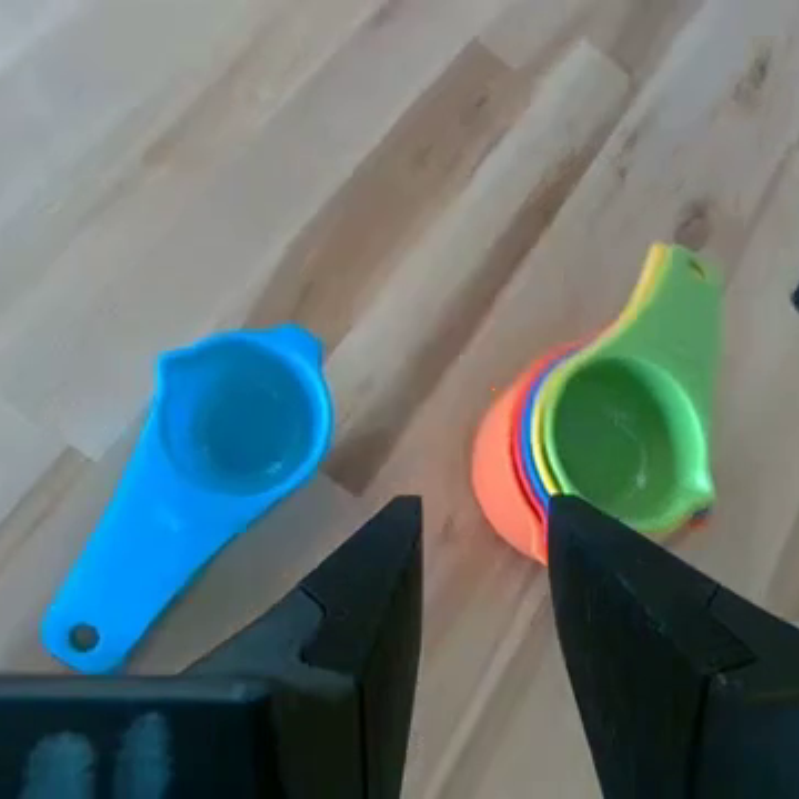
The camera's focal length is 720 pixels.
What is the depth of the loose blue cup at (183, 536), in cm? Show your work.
Actual span ≈ 12.8 cm
Opposite edges: (130, 655), (277, 327)
Span in the image = √((277 - 130)² + (655 - 327)²) = 359 px
Depth = focal length · actual span / span in the image = 720 · 12.8 / 359 = 25.7 cm
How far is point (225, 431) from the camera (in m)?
0.28
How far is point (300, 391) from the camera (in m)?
0.27
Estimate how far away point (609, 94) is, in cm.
38.7
